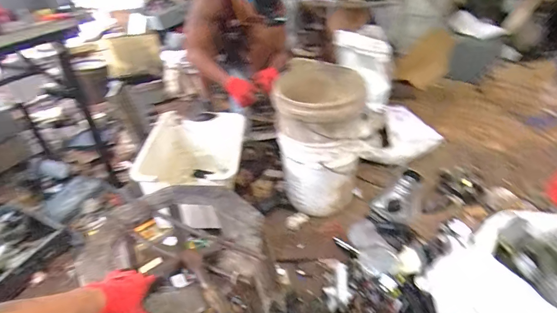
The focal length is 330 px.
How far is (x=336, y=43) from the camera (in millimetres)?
2013

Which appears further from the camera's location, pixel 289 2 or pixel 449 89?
pixel 289 2

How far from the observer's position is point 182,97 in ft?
6.92

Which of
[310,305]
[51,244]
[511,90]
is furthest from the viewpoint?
[511,90]

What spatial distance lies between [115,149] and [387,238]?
1.31 metres

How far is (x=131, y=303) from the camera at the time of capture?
58.1cm

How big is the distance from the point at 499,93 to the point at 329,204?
4.747 ft

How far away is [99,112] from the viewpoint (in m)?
1.85

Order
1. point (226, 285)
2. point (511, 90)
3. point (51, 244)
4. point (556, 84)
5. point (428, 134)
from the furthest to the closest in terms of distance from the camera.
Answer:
1. point (556, 84)
2. point (511, 90)
3. point (428, 134)
4. point (51, 244)
5. point (226, 285)

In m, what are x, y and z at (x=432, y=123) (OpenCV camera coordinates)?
(0.910, -0.198, 1.947)

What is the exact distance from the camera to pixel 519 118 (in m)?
1.85

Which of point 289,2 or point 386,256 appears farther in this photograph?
point 289,2

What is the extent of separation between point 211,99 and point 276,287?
1395 mm

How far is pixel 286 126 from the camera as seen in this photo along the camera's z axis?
1096mm

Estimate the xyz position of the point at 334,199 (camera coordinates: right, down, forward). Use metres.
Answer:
(0.203, 0.155, 1.200)

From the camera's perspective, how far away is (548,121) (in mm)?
1766

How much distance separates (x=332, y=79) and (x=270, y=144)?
0.54 m

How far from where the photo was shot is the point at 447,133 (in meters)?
1.89

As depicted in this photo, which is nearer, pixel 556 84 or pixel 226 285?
pixel 226 285

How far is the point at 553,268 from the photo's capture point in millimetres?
579

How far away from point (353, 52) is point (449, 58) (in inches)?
31.79

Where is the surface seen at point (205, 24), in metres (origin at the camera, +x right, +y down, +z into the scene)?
(-0.398, -0.723, 1.808)

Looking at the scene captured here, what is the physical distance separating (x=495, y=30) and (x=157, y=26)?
2502 mm
